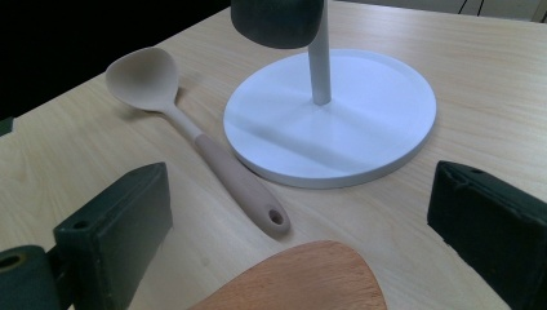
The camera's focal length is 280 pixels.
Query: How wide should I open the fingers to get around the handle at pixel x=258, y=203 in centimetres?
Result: 2.4 cm
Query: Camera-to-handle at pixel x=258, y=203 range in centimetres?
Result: 21.0 cm
